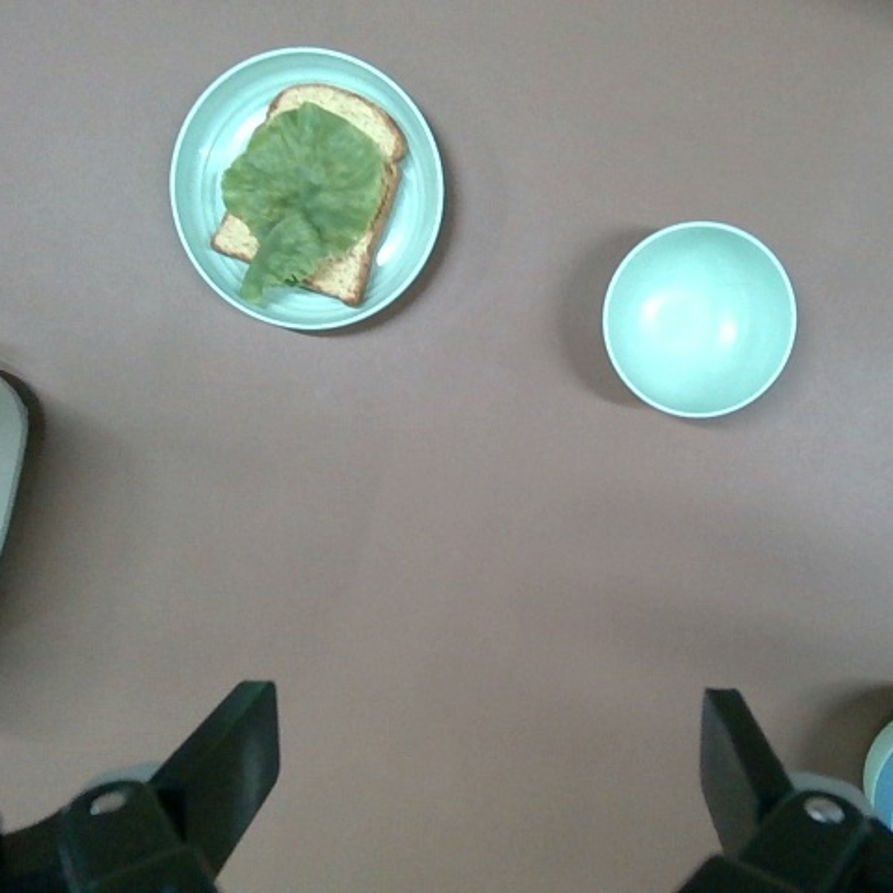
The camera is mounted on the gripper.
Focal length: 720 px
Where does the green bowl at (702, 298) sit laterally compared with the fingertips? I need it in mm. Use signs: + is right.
135

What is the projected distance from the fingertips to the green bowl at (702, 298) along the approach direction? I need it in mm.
395

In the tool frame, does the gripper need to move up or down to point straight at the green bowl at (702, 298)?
up

